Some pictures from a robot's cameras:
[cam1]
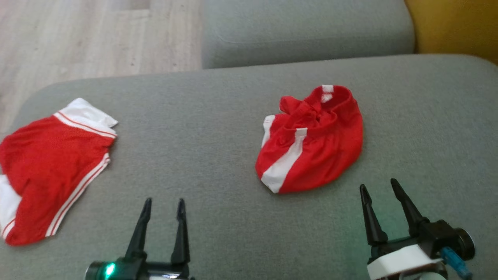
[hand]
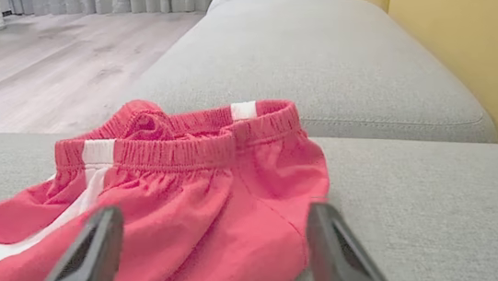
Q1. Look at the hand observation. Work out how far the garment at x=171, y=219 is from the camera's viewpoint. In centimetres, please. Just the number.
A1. 21.3

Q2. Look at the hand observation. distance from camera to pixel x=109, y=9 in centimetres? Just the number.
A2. 367.6

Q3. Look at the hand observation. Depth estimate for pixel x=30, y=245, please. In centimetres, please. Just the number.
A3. 21.2

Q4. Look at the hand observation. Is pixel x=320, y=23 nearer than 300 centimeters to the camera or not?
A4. Yes.

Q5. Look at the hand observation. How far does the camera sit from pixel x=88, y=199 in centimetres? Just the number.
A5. 23.9

